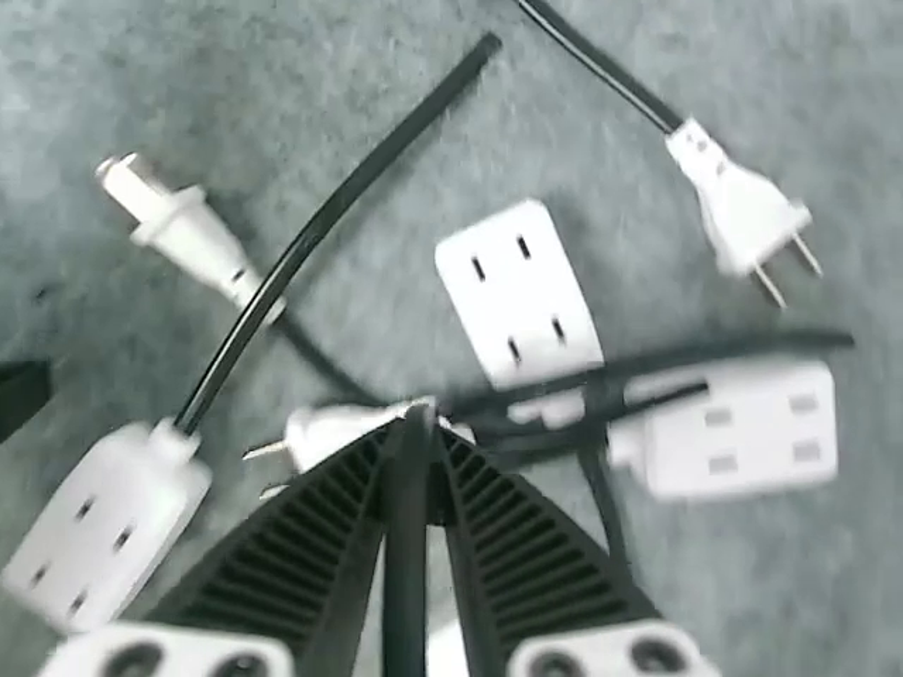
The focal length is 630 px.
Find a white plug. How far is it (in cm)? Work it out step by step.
Position in the image: (114, 518)
Endpoints: (42, 617), (177, 432)
Apparent size = sqrt((177 - 42)^2 + (617 - 432)^2) = 229 px
Actual size ≈ 5.8 cm
Depth = focal length * actual size / apparent size = 630 * 5.8 / 229 = 16.0 cm
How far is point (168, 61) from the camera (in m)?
0.168
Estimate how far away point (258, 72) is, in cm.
16.9
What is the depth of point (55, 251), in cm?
17.2
